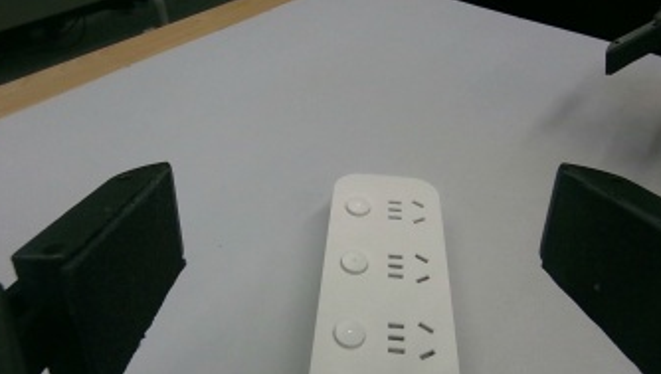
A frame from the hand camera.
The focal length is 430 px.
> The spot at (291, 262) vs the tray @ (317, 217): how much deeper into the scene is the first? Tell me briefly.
I'd need a view that shows the tray, and this one doesn't.
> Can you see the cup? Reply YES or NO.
NO.
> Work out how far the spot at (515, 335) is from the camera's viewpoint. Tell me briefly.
Depth: 23.4 cm.
